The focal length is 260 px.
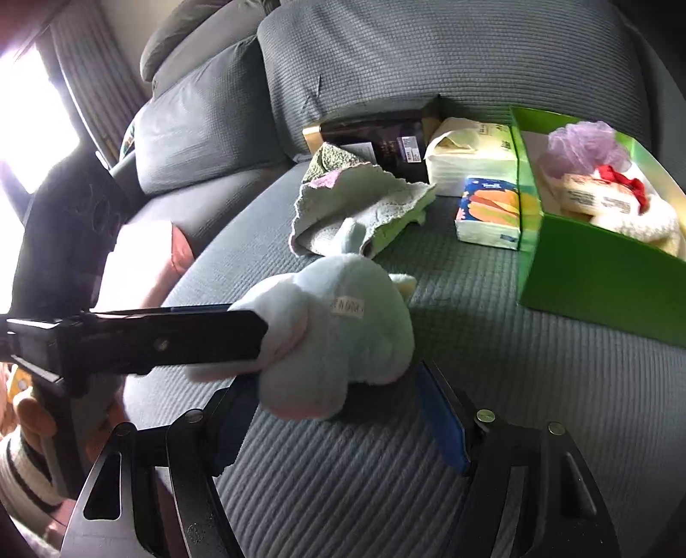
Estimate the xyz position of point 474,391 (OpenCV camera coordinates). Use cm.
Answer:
(7.4, 5.6, 12.6)

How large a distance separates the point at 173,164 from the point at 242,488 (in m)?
0.71

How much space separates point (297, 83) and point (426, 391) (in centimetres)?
46.6

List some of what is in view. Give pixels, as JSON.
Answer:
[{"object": "pink cushion", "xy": [142, 257]}, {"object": "purple puff", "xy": [583, 145]}]

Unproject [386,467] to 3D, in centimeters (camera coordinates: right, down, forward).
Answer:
(2.4, 9.4, 11.8)

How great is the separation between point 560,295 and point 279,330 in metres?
0.15

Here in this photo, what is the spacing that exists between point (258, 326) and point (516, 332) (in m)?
0.14

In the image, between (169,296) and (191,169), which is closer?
(169,296)

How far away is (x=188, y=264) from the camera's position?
350 millimetres

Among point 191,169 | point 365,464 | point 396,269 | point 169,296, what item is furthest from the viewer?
point 191,169

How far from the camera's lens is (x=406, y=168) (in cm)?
24.7

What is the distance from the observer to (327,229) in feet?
0.73

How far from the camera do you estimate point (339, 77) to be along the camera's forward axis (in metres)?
0.30

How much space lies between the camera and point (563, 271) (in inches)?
4.14

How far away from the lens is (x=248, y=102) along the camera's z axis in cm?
38.9

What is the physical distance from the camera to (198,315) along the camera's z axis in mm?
79

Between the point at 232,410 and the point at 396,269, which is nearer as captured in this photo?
the point at 232,410

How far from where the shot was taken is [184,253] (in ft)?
1.16
